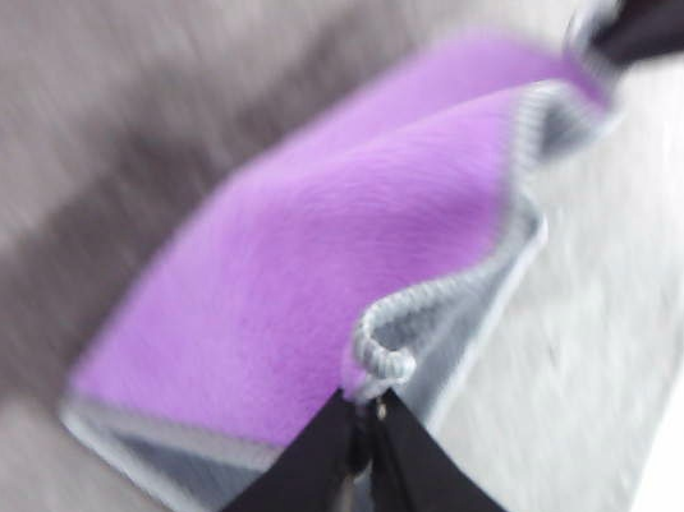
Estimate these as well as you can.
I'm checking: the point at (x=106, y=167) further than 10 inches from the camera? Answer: Nope
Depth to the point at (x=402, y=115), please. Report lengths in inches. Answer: 9.2
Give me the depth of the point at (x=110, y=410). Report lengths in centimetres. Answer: 17.2
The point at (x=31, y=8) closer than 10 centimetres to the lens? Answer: Nope
